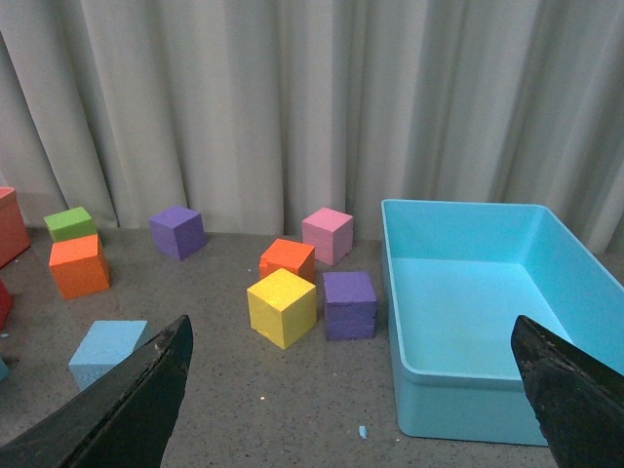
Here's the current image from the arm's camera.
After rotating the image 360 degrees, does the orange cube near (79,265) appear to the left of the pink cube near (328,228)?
Yes
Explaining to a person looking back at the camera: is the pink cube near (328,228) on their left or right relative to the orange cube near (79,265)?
Left
